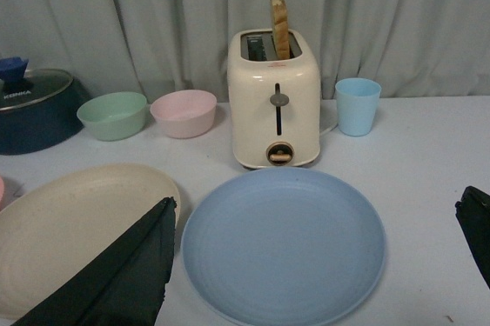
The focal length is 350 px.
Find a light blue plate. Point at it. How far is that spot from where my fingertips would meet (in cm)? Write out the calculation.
Where the fingertips would meet: pixel (301, 199), depth ≈ 10.0 cm
Light blue plate: pixel (283, 245), depth ≈ 40.1 cm
Ahead = object depth - fingertip depth = 40.1 - 10.0 = 30.1 cm
Right of the fingertips ≈ 0.2 cm
Down from the fingertips ≈ 12.1 cm
Distance = √(ahead² + right² + down²) = √(30.1² + 0.2² + 12.1²) = 32.4 cm
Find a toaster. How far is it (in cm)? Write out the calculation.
Position in the image: (272, 91)
Edges: (228, 100), (321, 95)
Apparent span = √((321 - 228)² + (100 - 95)²) = 93 px
Actual span ≈ 12.9 cm
Distance = focal length · actual span / apparent span = 350 · 12.9 / 93 = 48.5 cm
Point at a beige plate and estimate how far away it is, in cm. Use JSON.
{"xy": [52, 230], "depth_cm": 42.6}
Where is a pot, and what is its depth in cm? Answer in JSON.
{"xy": [36, 104], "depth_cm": 55.2}
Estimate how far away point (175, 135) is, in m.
0.604
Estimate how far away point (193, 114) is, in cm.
66.8
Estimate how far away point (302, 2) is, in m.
0.588
